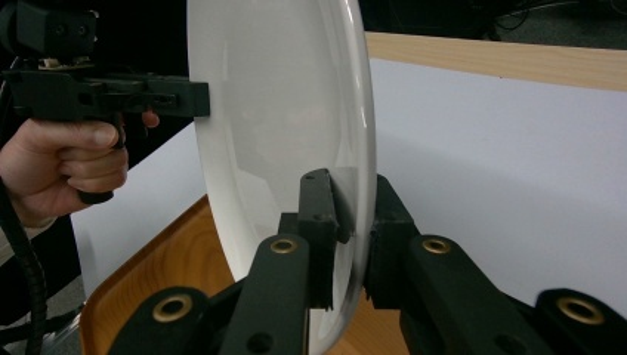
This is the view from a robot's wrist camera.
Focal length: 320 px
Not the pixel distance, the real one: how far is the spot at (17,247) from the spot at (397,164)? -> 33.2 centimetres
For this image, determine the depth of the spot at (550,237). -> The camera is 22.4 centimetres from the spot at (550,237).
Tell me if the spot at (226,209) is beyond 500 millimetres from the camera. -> no
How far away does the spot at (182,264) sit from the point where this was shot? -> Approximately 33.6 centimetres.
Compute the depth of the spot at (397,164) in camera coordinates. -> Somewhere near 32.6 centimetres.
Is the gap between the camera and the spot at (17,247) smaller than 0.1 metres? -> no
